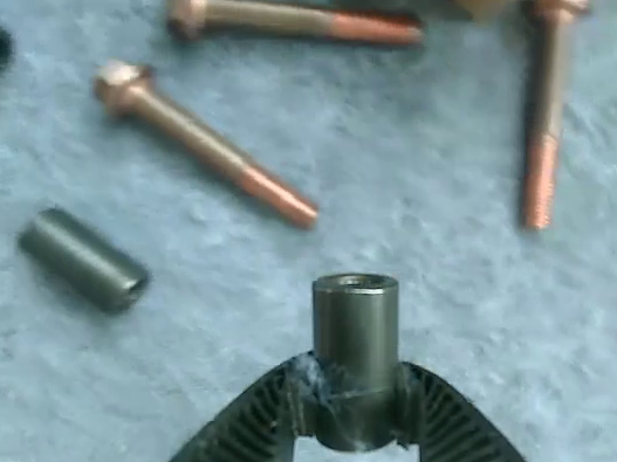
How far into the scene is the dark sleeve seen at (356, 322), counting from the camera? Roughly is fine. Around 10 centimetres.
Determine whether the loose sleeve seen at (84, 260) is narrower than 4 centimetres. (yes/no) Yes.
